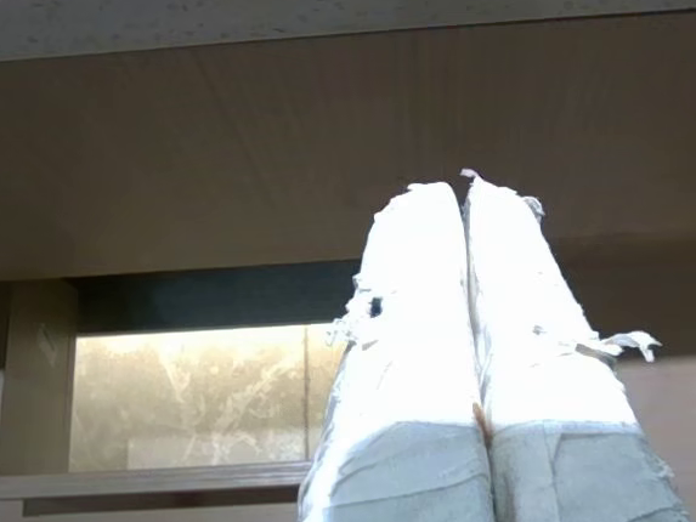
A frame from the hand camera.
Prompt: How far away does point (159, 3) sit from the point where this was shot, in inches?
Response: Approximately 9.6 inches

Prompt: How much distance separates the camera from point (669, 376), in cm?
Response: Approximately 72.7 centimetres

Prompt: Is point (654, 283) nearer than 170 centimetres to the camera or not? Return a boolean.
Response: True

